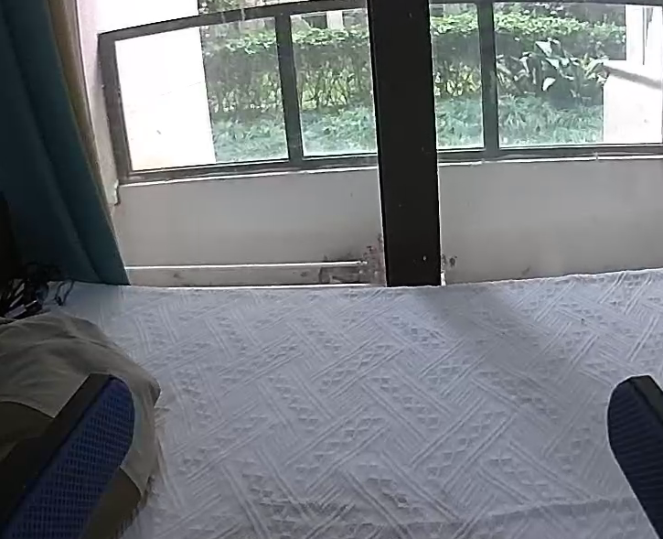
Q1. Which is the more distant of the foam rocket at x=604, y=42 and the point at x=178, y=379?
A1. not visible

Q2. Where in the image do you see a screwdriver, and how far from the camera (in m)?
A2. not in this picture

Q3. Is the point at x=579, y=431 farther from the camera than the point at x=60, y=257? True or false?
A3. false

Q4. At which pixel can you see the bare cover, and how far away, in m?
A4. x=378, y=439, 0.386 m

